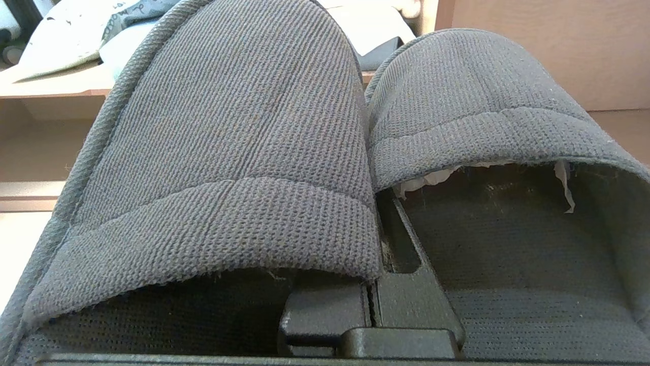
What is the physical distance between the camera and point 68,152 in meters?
1.166

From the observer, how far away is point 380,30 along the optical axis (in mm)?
734

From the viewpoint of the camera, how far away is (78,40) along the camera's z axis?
884 mm

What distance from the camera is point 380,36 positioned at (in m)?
0.733
